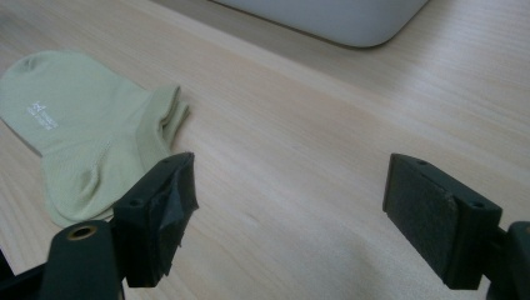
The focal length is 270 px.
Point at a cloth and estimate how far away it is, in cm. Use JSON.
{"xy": [100, 124], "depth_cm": 19.5}
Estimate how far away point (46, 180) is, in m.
0.172
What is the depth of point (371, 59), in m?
0.198
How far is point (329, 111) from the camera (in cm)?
17.5
